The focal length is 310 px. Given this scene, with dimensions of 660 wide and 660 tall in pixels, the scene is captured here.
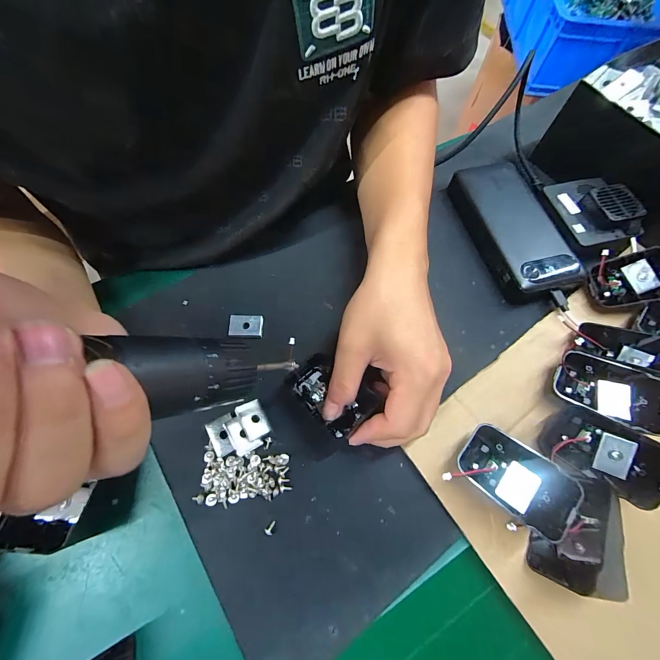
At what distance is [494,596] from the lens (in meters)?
0.209

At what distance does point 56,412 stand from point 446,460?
0.757 feet

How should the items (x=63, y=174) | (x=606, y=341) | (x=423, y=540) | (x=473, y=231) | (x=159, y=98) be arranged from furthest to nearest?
(x=473, y=231) → (x=606, y=341) → (x=423, y=540) → (x=63, y=174) → (x=159, y=98)

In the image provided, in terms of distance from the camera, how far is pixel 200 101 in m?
0.179

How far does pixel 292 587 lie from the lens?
0.660 ft

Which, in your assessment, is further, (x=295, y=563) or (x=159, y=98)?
(x=295, y=563)

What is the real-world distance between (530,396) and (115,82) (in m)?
0.346

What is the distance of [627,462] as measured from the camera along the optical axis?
21.5 centimetres

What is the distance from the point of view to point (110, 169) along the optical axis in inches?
7.63

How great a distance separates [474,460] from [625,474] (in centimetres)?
10.1

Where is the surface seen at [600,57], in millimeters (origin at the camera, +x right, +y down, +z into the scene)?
(572, -576, 649)

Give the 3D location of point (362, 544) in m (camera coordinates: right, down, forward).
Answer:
(0.022, 0.149, 0.213)

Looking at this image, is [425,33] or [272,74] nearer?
[272,74]

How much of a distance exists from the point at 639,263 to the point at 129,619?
19.35 inches

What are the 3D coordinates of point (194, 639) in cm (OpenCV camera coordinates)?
(-8.5, 19.5, 19.4)

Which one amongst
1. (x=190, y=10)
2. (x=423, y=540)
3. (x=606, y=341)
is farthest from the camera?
(x=606, y=341)

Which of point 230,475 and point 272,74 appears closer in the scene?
point 272,74

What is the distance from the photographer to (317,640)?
7.49 inches

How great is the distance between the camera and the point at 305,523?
217 mm

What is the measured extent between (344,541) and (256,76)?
299mm

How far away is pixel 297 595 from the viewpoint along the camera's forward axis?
7.85 inches

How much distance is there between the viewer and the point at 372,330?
206mm

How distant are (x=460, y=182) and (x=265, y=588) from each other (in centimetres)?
40.0
